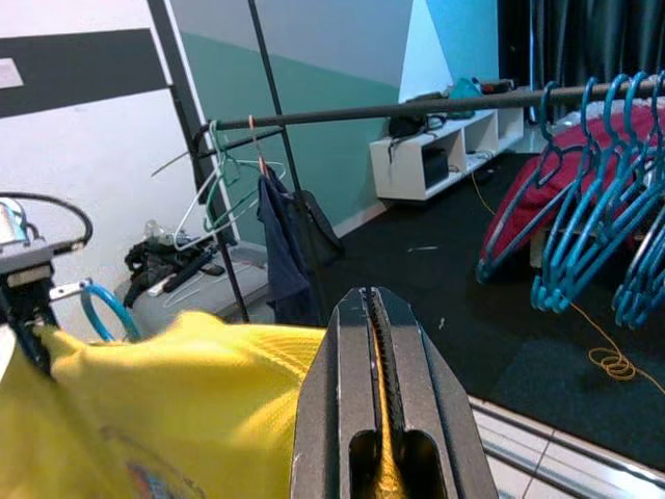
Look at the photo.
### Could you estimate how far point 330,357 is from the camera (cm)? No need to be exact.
About 8 cm from the camera.

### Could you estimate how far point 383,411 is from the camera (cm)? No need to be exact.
About 7 cm from the camera.

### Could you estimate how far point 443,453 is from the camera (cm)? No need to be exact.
About 6 cm from the camera.

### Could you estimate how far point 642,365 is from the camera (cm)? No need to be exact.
About 116 cm from the camera.

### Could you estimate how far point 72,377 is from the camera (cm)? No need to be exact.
About 29 cm from the camera.

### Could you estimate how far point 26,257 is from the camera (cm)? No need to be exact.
About 33 cm from the camera.

